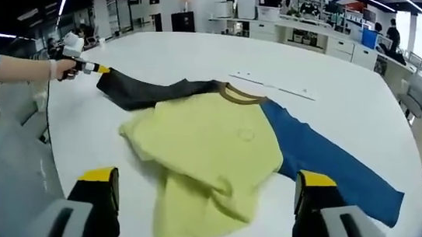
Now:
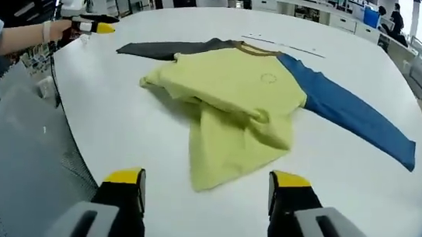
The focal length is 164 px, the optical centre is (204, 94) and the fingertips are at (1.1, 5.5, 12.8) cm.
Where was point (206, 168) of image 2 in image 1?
[166, 233]
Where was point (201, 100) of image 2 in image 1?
[167, 168]
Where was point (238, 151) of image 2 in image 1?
[198, 220]
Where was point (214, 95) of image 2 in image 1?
[180, 164]
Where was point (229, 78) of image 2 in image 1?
[204, 135]
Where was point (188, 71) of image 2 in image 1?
[162, 129]
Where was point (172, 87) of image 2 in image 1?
[142, 152]
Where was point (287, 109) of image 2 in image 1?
[258, 177]
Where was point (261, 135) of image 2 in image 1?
[222, 207]
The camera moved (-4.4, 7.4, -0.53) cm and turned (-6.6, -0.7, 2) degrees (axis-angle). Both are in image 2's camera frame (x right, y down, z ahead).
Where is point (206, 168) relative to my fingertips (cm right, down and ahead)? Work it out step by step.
Match in image 1: (166, 233)
Lens distortion: too large to triangulate
Estimated depth ≈ 17.7 cm
Right of the camera ≈ 0.3 cm
Down from the camera ≈ 8.6 cm
Offset = (right, down, depth) - fingertips = (0.3, 8.6, 17.7) - (1.1, 5.5, 12.8) = (-0.8, 3.1, 4.9) cm
If I closed now, would that point be between the fingertips? no
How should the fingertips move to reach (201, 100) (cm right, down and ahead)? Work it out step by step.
Match in image 1: (167, 168)
Lens distortion: too large to triangulate
Estimated depth ≈ 25.0 cm
Right of the camera = (x - centre x) * depth / focal length = (201 - 204) * 25.0 / 164 = -0.5 cm
Down from the camera = (y - centre y) * depth / focal length = (100 - 94) * 25.0 / 164 = 0.9 cm
Offset = (right, down, depth) - fingertips = (-0.5, 0.9, 25.0) - (1.1, 5.5, 12.8) = (-1.6, -4.6, 12.2) cm
If I closed now, would that point be between the fingertips? no
